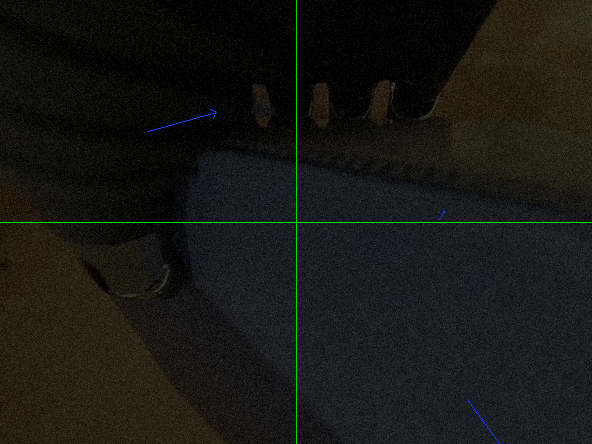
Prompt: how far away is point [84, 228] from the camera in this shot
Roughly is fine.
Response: 75 mm.

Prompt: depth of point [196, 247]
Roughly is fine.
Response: 89 mm.

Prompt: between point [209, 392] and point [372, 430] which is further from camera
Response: Point [209, 392].

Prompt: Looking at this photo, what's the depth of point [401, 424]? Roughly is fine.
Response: 73 mm.

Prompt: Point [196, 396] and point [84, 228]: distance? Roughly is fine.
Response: 125 mm.

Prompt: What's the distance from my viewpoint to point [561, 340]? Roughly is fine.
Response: 46 mm.

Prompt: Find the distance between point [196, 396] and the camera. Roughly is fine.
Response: 160 mm.

